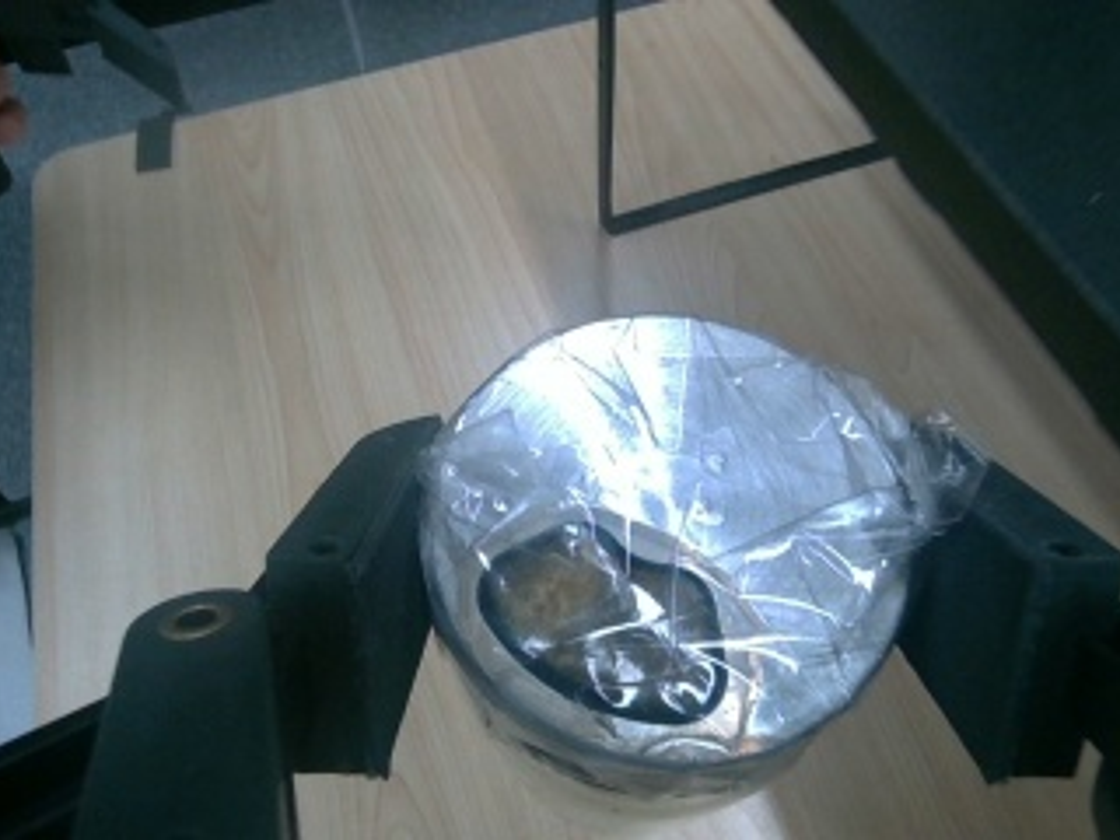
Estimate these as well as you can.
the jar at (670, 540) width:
5.5 cm
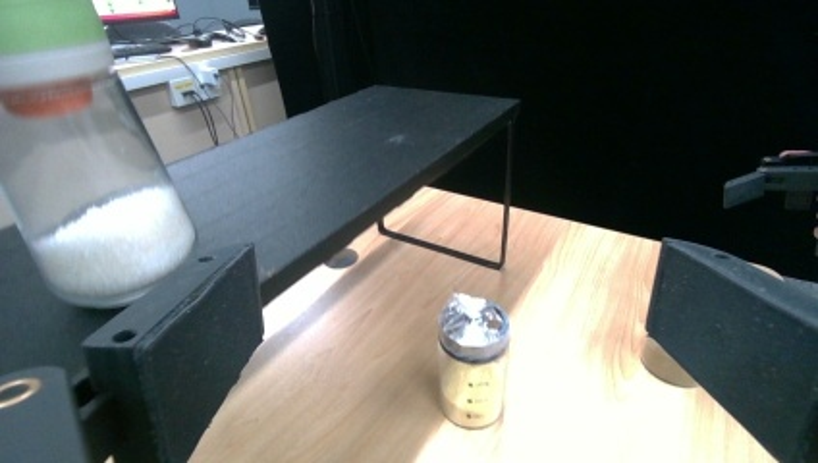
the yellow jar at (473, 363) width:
5.2 cm
